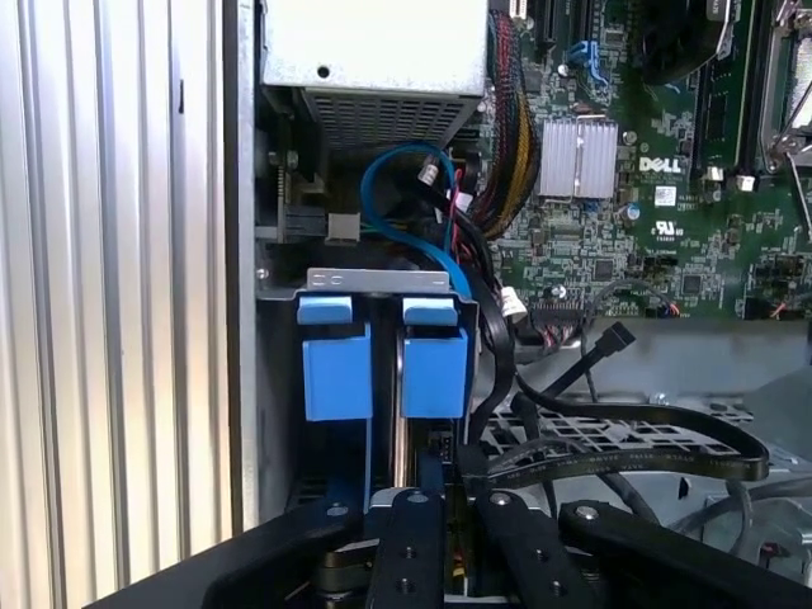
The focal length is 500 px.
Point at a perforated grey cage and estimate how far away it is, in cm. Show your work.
Pixel: (371, 72)
Edge pixels: (263, 75), (485, 75)
Span in the image = 485 - 263 = 222 px
True span ≈ 6.2 cm
Depth = focal length · true span / span in the image = 500 · 6.2 / 222 = 14.0 cm
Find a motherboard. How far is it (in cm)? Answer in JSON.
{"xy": [698, 221], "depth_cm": 30.2}
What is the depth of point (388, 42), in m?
0.14
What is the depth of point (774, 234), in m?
0.31
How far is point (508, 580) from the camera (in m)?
0.09
